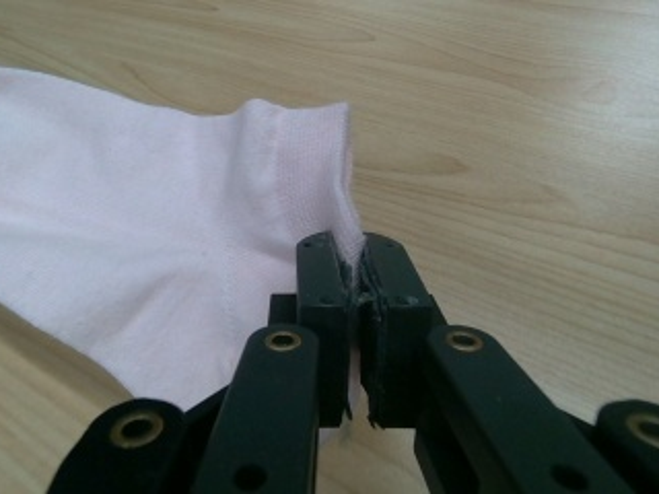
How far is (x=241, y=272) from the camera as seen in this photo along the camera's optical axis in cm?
10.8

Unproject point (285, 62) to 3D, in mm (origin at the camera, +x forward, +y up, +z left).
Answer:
(223, 92, 22)

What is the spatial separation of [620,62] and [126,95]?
0.231m

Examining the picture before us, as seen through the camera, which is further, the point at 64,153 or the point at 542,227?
the point at 542,227

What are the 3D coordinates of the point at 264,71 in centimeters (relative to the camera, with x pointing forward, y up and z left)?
(22.2, 8.8, 3.3)

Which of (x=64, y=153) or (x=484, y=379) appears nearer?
(x=484, y=379)

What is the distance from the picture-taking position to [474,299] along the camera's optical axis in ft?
0.496

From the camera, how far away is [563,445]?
51 mm

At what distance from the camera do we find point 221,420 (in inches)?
2.10

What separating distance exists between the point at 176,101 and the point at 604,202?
191 mm

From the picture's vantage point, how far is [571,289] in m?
0.149

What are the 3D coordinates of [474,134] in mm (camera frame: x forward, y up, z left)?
(186, 46, -59)

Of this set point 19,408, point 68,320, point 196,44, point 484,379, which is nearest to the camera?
point 484,379

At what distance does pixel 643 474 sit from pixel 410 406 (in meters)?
0.034

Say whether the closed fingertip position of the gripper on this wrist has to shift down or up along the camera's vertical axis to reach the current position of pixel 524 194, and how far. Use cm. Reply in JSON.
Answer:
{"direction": "up", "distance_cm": 2.6}

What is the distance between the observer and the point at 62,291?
10.6 cm

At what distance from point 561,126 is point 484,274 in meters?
0.076

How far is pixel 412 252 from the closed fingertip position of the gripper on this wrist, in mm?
56

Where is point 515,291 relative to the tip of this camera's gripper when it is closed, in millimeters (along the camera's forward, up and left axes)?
(38, -8, -58)

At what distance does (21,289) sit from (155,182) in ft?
0.143

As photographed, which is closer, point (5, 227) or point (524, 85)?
point (5, 227)

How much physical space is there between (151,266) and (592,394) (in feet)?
0.423

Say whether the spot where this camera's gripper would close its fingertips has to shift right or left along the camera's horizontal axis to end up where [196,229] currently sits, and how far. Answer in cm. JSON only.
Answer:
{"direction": "left", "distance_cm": 3.9}

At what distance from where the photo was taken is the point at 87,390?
0.492ft

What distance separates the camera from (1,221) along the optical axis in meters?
0.130

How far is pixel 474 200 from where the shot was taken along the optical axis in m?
0.170

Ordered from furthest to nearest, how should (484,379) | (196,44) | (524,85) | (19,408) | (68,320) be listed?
(196,44)
(524,85)
(19,408)
(68,320)
(484,379)
